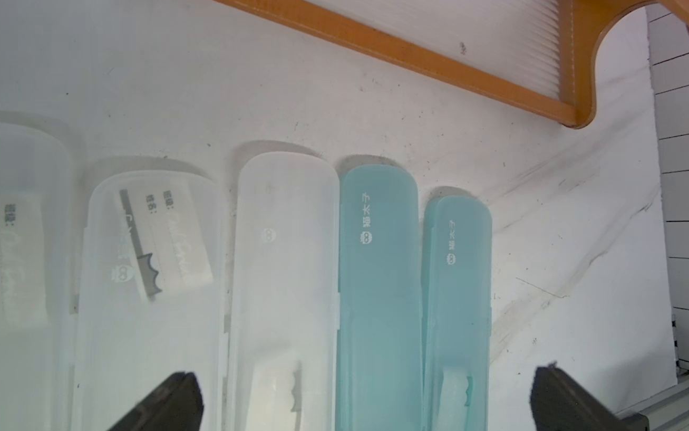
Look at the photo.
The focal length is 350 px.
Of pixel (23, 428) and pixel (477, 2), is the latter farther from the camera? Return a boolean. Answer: True
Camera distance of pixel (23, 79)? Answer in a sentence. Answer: Pixel (23, 79) appears at a camera distance of 20.0 centimetres.
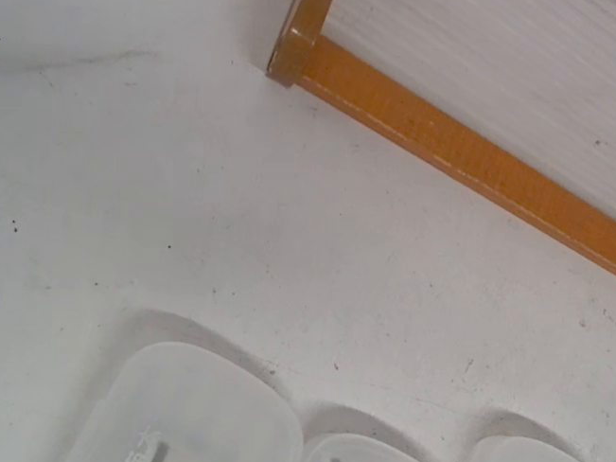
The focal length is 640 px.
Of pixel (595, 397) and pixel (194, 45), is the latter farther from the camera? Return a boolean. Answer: False
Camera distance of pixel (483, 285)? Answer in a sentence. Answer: Pixel (483, 285) appears at a camera distance of 29.7 centimetres.
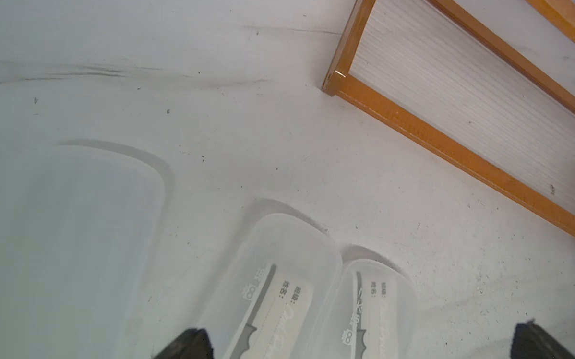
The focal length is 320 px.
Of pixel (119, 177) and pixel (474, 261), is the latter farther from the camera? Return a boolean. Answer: True
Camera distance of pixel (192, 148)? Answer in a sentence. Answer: Pixel (192, 148) appears at a camera distance of 25.2 centimetres.
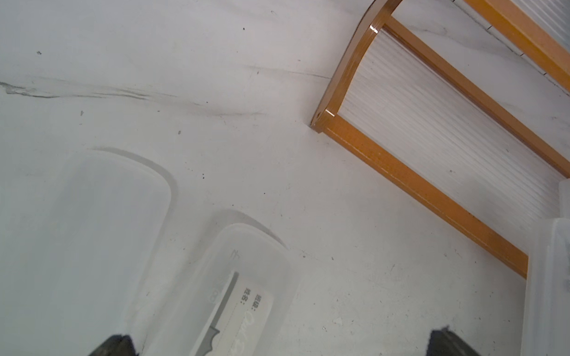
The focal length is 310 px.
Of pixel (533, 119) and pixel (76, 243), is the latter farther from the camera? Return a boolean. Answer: False
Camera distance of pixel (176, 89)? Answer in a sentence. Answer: Pixel (176, 89) appears at a camera distance of 26.3 centimetres.
